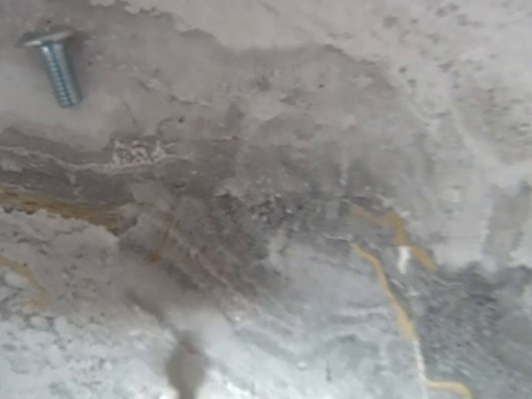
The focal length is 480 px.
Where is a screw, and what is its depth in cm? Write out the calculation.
Pixel: (49, 44)
Edge pixels: (45, 34), (57, 101)
Apparent size = sqrt((57 - 45)^2 + (101 - 34)^2) = 68 px
Real size ≈ 1.4 cm
Depth = focal length * real size / apparent size = 480 * 1.4 / 68 = 9.9 cm
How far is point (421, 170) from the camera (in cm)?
12.5
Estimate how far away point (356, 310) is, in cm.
12.9
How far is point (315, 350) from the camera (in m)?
0.129
